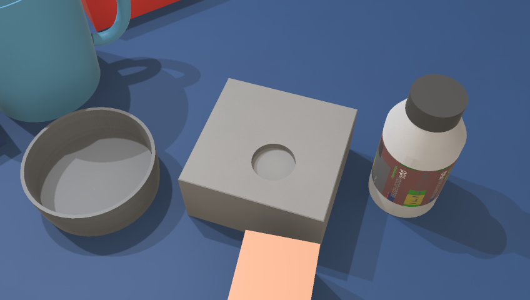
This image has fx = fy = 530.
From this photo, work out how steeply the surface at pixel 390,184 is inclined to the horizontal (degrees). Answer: 90
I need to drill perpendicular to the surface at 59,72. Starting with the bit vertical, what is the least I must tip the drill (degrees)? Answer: 87
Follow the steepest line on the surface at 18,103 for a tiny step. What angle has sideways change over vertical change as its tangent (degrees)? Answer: 4
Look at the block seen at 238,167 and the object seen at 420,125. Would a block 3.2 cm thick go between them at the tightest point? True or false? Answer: False
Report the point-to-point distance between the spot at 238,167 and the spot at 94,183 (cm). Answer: 10.7
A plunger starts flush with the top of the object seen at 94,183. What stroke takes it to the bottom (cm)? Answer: 2.4
